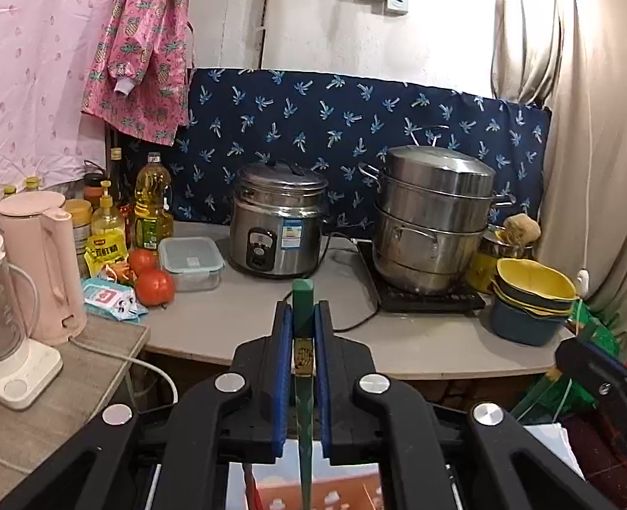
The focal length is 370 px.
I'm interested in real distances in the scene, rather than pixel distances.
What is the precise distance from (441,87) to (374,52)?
0.251 metres

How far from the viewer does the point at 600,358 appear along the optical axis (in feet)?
0.431

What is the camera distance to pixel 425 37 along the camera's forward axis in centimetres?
104.1

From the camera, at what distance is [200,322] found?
728mm

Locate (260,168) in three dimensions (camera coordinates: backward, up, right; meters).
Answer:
(-0.902, 0.216, -0.132)

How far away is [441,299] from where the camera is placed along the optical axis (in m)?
0.859

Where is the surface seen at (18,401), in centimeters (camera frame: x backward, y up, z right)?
(-36.4, -22.2, -40.7)

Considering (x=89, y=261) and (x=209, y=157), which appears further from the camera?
(x=209, y=157)

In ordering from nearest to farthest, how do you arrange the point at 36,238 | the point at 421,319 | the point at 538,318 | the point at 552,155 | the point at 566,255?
1. the point at 36,238
2. the point at 538,318
3. the point at 421,319
4. the point at 552,155
5. the point at 566,255

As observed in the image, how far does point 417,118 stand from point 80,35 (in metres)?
1.020

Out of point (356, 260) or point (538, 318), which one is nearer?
point (538, 318)

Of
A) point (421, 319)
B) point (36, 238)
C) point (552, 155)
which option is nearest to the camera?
point (36, 238)

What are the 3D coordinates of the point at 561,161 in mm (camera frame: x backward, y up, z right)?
(-920, 264, 767)

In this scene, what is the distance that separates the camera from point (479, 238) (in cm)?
82.3

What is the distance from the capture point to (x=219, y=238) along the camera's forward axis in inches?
45.07

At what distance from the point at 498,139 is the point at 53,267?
3.983 ft

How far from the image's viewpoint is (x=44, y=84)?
655 mm

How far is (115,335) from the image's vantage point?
1.946ft

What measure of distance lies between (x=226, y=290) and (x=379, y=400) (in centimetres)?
82.0

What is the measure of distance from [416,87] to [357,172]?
32.7cm

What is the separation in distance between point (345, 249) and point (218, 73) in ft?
2.245

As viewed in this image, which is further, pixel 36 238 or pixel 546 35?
pixel 546 35

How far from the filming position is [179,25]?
821mm
